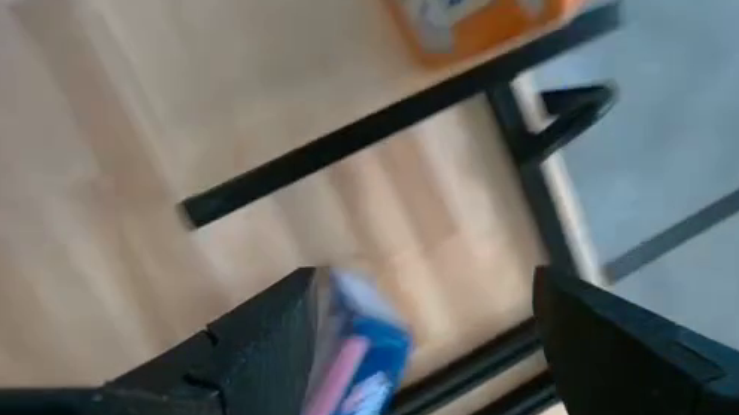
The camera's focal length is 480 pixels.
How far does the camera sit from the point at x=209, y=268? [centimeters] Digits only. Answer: 35.9
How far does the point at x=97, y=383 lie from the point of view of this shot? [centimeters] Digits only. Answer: 35.5
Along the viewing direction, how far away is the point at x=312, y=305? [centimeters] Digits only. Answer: 9.9
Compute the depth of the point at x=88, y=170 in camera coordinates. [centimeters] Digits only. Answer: 33.3
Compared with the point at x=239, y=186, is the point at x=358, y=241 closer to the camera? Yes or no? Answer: No
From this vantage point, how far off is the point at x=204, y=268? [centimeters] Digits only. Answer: 35.8
